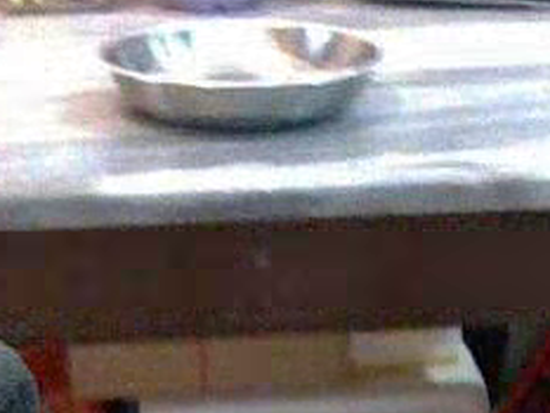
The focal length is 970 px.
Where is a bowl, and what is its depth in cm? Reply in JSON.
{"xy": [284, 86], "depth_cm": 46.4}
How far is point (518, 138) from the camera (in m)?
0.485
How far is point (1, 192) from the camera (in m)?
0.418
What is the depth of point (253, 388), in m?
1.042
